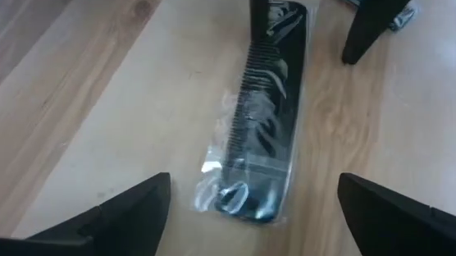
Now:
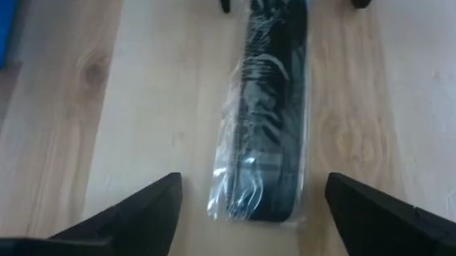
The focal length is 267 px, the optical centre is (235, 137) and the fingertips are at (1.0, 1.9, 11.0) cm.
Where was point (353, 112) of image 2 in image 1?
[347, 101]
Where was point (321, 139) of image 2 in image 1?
[313, 114]
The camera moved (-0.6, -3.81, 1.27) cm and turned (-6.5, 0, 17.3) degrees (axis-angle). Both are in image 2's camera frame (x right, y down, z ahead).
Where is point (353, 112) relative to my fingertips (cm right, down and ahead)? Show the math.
Same point in image 1: (347, 101)
Lens distortion: small
With the camera's turn undone = (347, 101) rotated by (6.5, 0, -17.3) degrees = (329, 37)
Disparity in y = 37 − 112 = -75 px
Pixels from centre = 37 − 137 = -100 px
Depth = (focal length × move down − pixels from centre × move ahead) / disparity = (267 × (-3.81) − (-100) × 1.27) / (-75) = (-1017.27 − (-127)) / (-75) = -890.27 / (-75) = 11.9 cm
Right of the camera = (x − centre x) × depth / focal length = (353 − 235) × 11.9 / 267 = 5.3 cm
Down from the camera = (y − centre y) × depth / focal length = (112 − 137) × 11.9 / 267 = -1.1 cm
Offset = (right, down, depth) − fingertips = (5.3, -1.1, 11.9) − (1.0, 1.9, 11.0) = (4.3, -3.0, 0.9) cm
Between the fingers? no
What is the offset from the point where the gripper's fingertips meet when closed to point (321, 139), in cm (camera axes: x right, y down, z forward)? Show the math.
Same point in image 1: (313, 114)
Lens distortion: small
With the camera's turn undone = (313, 114) rotated by (6.5, 0, -17.3) degrees = (299, 61)
Disparity in y = 61 − 139 = -78 px
Pixels from centre = 61 − 137 = -76 px
Depth = (focal length × move down − pixels from centre × move ahead) / disparity = (267 × (-3.81) − (-76) × 1.27) / (-78) = (-1017.27 − (-96.52)) / (-78) = -920.75 / (-78) = 11.8 cm
Right of the camera = (x − centre x) × depth / focal length = (321 − 235) × 11.8 / 267 = 3.8 cm
Down from the camera = (y − centre y) × depth / focal length = (139 − 137) × 11.8 / 267 = 0.1 cm
Offset = (right, down, depth) − fingertips = (3.8, 0.1, 11.8) − (1.0, 1.9, 11.0) = (2.8, -1.8, 0.8) cm
Between the fingers? maybe
